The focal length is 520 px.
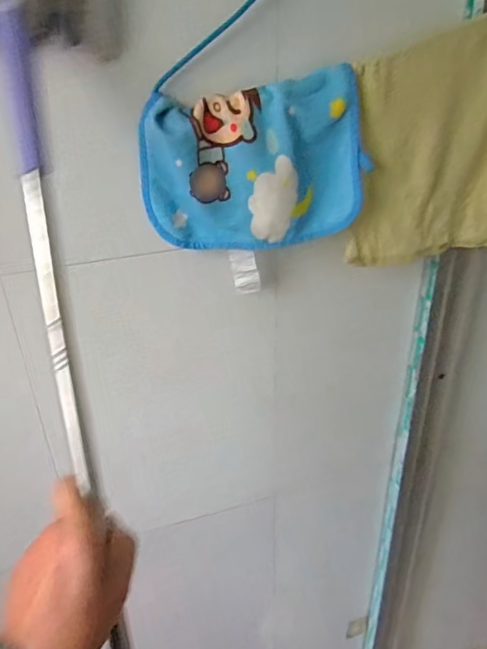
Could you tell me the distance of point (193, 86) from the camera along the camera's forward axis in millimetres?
487

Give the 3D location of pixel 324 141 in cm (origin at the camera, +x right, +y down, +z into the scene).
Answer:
(8.2, -18.6, 51.6)

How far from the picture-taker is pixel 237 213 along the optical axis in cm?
53.3

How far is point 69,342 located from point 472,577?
4.787 feet

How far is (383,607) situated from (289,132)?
40.12 inches

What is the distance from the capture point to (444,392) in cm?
83.5

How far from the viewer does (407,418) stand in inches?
32.45

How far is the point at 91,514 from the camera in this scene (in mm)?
375

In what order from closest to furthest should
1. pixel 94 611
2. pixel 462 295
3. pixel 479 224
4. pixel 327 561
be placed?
pixel 94 611 < pixel 479 224 < pixel 462 295 < pixel 327 561

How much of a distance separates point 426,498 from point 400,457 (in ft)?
0.558

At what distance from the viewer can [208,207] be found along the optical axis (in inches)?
20.92

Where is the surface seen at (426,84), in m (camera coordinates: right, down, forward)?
(0.187, -0.246, 0.518)

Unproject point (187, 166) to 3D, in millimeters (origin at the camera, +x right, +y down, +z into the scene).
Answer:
(-54, -154, 496)

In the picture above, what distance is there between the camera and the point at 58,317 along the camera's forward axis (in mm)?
383

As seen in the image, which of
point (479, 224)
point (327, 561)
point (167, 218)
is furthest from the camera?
point (327, 561)

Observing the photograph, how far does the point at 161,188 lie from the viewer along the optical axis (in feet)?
1.730

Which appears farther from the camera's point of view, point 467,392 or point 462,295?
point 467,392

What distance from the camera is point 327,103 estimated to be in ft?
1.603

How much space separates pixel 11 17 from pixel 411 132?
1.271ft

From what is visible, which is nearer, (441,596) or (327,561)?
(327,561)

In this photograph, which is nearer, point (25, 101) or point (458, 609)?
point (25, 101)

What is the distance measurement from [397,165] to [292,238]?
14.0cm

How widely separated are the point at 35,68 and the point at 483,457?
4.449 ft
